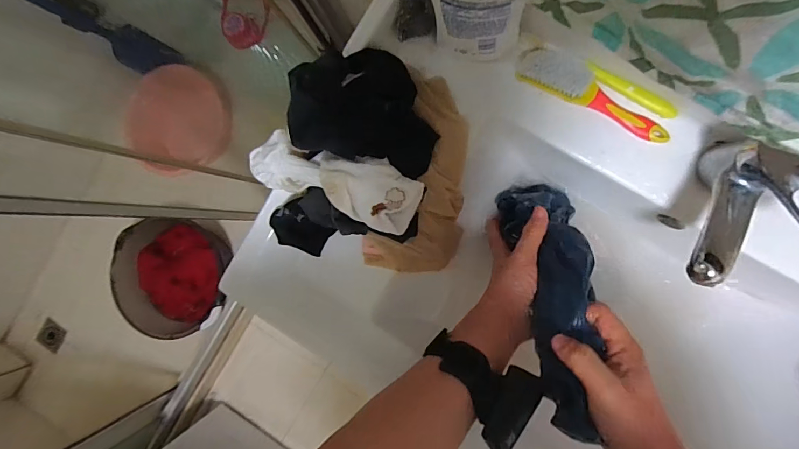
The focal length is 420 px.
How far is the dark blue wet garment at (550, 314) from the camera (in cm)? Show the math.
Opposite edges: (530, 184), (600, 444)
True span ≈ 29.1 cm
Span in pixels = sqrt((600 - 530)^2 + (444 - 184)^2) = 269 px
Depth = focal length * true span / span in pixels = 420 * 29.1 / 269 = 45.4 cm
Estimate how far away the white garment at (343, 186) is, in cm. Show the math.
Opposite edges: (255, 148), (416, 212)
True span ≈ 18.5 cm
Span in pixels = sqrt((416 - 255)^2 + (212 - 148)^2) = 173 px
Depth = focal length * true span / span in pixels = 420 * 18.5 / 173 = 44.9 cm
